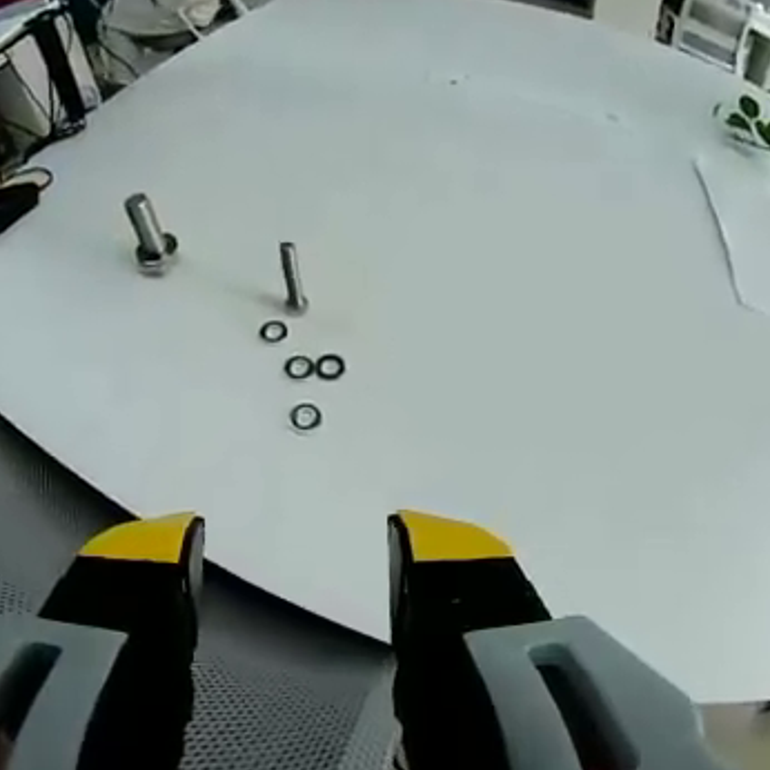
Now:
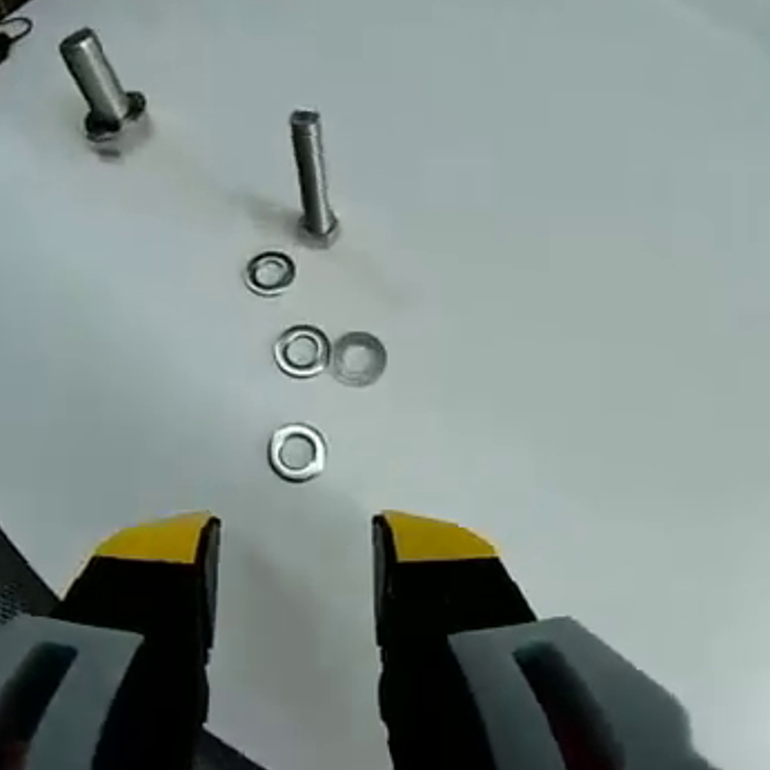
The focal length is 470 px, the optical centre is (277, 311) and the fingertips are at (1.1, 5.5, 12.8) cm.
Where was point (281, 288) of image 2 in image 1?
[279, 341]
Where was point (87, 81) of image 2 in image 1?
[141, 228]
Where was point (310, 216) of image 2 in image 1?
[292, 300]
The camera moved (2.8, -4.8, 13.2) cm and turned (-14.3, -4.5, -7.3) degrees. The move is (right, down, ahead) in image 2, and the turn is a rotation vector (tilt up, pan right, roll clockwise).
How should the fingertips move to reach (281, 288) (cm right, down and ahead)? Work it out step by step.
Same point in image 1: (279, 341)
Lens distortion: small
Corrected for the turn = (279, 341) rotated by (14.3, 4.5, 7.3) degrees = (320, 225)
Parallax in y = 225 − 288 = -63 px
Pixels from centre = 225 − 311 = -86 px
Depth = (focal length × move down − pixels from centre × move ahead) ÷ parallax = (470 × (-4.8) − (-86) × 13.2) ÷ (-63) = (-2256 − (-1135.2)) ÷ (-63) = -1120.8 ÷ (-63) = 17.8 cm
Right of the camera = (x − centre x) × depth ÷ focal length = (281 − 277) × 17.8 ÷ 470 = 0.2 cm
Down from the camera = (y − centre y) × depth ÷ focal length = (288 − 311) × 17.8 ÷ 470 = -0.9 cm
From the fingertips = (right, down, depth) − fingertips = (0.2, -0.9, 17.8) − (1.1, 5.5, 12.8) = (-0.9, -6.4, 5.0) cm
Between the fingers? no
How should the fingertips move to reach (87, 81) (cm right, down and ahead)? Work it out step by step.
Same point in image 1: (141, 228)
Lens distortion: too large to triangulate
Depth by eye ≈ 19.2 cm
Right of the camera ≈ -9.1 cm
Down from the camera ≈ -11.0 cm
From the fingertips = (right, down, depth) − fingertips = (-9.1, -11.0, 19.2) − (1.1, 5.5, 12.8) = (-10.2, -16.5, 6.4) cm
Between the fingers? no
